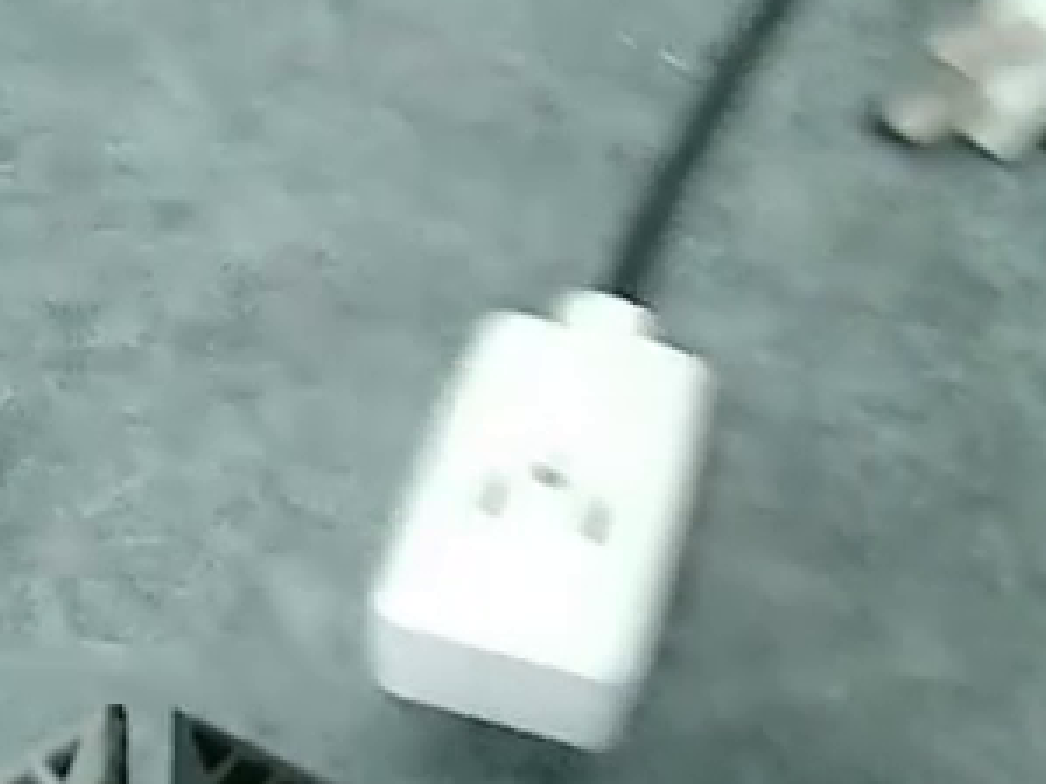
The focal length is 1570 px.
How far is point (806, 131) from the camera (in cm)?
22.5
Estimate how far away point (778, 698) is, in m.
0.187
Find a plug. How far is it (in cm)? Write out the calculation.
Pixel: (529, 565)
Edges: (413, 471), (679, 545)
Size in pixels = sqrt((679 - 413)^2 + (545 - 471)^2) = 276 px
Actual size ≈ 3.1 cm
Distance from the camera = focal length * actual size / size in pixels = 1570 * 3.1 / 276 = 17.6 cm
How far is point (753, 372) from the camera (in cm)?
20.8
